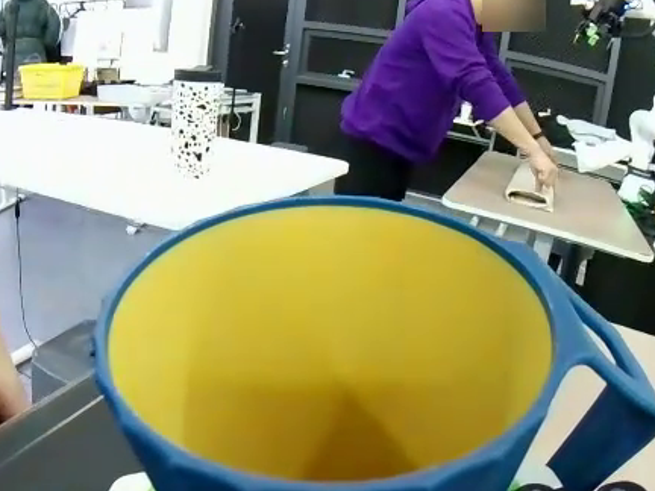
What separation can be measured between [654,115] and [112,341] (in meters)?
2.333

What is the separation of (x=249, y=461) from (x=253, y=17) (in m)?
4.913

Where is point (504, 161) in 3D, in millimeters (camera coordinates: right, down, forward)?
(728, -353, 2176)

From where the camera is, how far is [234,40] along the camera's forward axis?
15.294ft

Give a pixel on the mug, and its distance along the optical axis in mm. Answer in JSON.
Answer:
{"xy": [347, 417], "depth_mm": 141}

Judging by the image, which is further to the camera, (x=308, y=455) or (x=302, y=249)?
(x=308, y=455)

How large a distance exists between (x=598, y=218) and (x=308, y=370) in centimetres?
161.5

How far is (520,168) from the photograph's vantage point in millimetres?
1954

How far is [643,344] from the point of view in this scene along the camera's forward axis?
1.697ft

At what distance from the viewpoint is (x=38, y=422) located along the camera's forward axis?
296 mm

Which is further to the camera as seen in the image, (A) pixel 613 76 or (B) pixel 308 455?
(A) pixel 613 76

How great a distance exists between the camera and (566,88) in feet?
12.658

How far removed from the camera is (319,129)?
4.421 metres

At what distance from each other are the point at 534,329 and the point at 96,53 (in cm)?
420.3

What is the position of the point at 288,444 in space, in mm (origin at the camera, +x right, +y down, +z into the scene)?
(-10, 53, 140)

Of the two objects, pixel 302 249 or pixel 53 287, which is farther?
pixel 53 287

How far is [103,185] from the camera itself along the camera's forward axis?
836 millimetres

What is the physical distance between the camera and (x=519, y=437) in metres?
0.069
